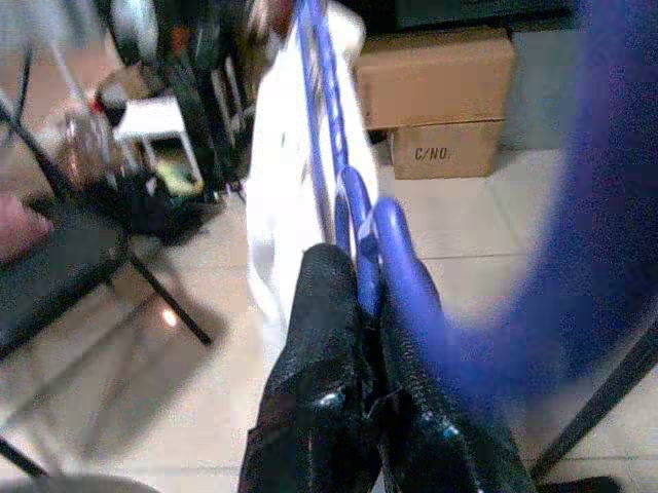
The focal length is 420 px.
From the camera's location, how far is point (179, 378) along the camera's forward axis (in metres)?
0.99

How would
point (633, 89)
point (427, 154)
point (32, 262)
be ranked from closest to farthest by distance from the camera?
point (633, 89), point (32, 262), point (427, 154)

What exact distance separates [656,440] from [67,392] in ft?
4.21

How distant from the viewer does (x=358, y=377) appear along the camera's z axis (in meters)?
0.06

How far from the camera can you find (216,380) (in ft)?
3.19

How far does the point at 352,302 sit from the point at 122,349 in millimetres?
1170

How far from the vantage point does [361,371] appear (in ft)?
0.21

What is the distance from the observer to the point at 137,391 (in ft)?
3.22

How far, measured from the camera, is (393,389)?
0.07 m

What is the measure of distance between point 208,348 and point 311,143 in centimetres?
98.7

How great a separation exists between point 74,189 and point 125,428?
56.1cm

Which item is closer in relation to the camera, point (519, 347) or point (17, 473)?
point (519, 347)

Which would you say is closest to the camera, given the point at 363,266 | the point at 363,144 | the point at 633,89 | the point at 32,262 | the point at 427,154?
the point at 633,89

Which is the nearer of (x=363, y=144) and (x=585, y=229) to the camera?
(x=585, y=229)

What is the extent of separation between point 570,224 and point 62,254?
96.1 cm

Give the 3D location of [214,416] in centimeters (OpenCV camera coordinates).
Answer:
(-25.5, 38.7, 91.0)

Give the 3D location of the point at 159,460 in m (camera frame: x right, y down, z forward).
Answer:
(-0.355, 0.460, 0.861)

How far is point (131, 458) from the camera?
34.25 inches

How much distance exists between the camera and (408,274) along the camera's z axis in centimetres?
7.0

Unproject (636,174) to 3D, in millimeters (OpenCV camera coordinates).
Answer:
(43, -9, 58)

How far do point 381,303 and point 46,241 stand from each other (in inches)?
38.59

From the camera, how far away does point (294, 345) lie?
0.214 feet

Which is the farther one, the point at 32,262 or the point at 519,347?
the point at 32,262
